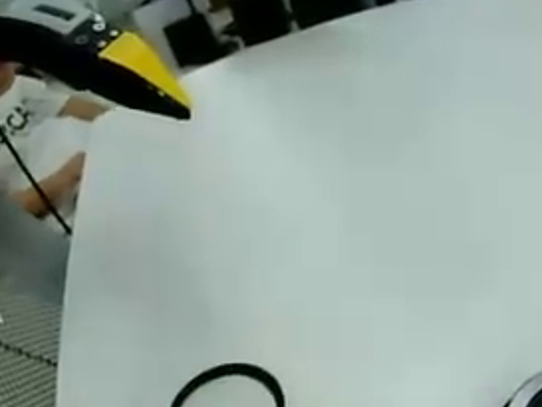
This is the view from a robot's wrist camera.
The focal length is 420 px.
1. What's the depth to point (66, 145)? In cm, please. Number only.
81.4
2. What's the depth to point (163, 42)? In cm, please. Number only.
318.6
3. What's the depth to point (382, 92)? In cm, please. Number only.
31.1
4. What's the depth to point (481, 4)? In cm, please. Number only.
48.0
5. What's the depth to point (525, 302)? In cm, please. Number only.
13.4
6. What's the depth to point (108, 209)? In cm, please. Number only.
28.6
